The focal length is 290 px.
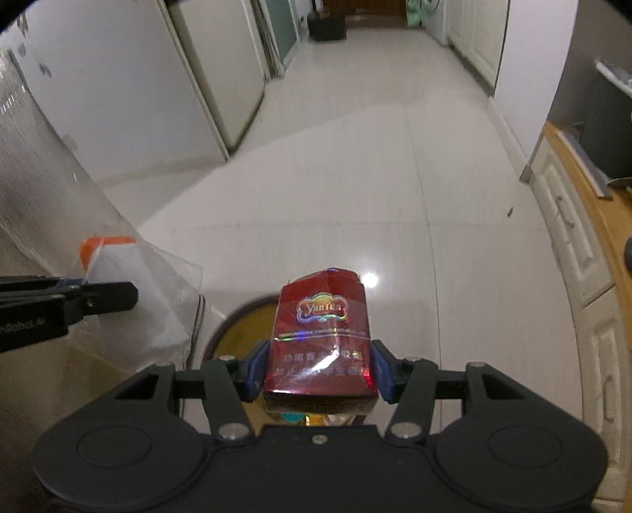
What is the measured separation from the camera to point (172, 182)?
101.6 centimetres

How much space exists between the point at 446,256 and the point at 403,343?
0.263 meters

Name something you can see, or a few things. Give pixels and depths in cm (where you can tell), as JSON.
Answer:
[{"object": "round brown-rimmed bin", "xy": [236, 335], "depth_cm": 45.6}, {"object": "plastic bag", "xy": [154, 305]}, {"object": "red cigarette pack", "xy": [320, 335], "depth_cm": 13.5}]

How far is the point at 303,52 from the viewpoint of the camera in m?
1.521

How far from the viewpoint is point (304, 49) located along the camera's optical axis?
1.547 meters

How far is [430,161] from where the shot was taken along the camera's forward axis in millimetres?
884

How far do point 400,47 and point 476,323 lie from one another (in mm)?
1794

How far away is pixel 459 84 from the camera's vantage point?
114.1cm

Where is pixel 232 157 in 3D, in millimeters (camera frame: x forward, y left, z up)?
(1023, 346, 442)

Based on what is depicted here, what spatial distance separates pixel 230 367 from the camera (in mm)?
100

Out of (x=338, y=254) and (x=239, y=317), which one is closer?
(x=239, y=317)

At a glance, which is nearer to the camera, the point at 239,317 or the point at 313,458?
the point at 313,458

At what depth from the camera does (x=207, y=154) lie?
97.6 centimetres

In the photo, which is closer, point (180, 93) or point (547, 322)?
point (547, 322)

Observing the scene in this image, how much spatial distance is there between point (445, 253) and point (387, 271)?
169 mm

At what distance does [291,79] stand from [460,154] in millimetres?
980

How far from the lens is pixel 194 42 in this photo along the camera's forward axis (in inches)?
24.18

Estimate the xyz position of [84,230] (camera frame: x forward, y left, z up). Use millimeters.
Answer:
(337, 365, 66)
